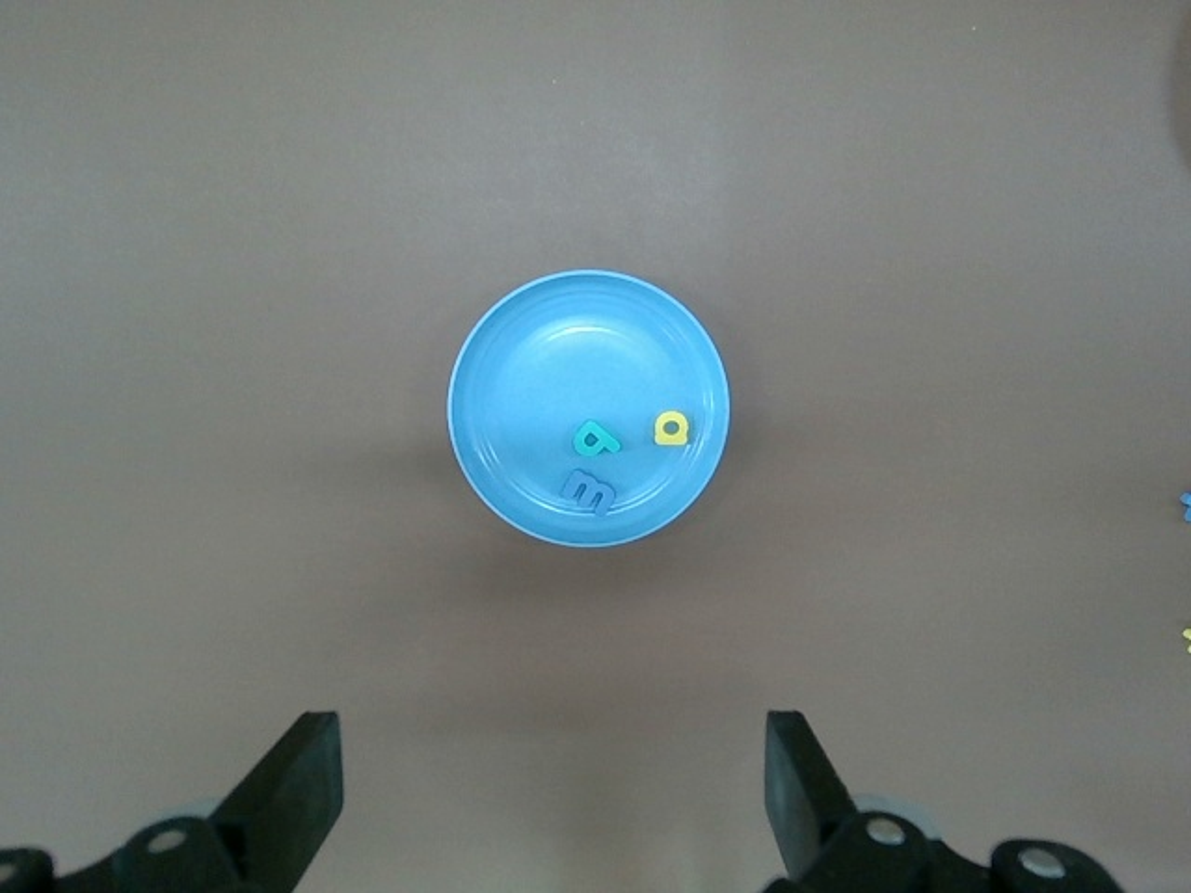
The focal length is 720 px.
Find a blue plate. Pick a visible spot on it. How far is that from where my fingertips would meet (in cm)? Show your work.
Where the fingertips would meet: at (556, 727), depth ≈ 16.4 cm
Blue plate: at (588, 382), depth ≈ 52.5 cm
Ahead = object depth - fingertip depth = 52.5 - 16.4 = 36.1 cm
Right of the fingertips ≈ 0.1 cm
Down from the fingertips ≈ -11.5 cm
Straight-line distance = √(ahead² + right² + down²) = √(36.1² + 0.1² + (-11.5)²) = 37.9 cm
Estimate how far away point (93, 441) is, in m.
0.528
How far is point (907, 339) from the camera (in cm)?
52.9
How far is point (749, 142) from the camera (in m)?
0.498
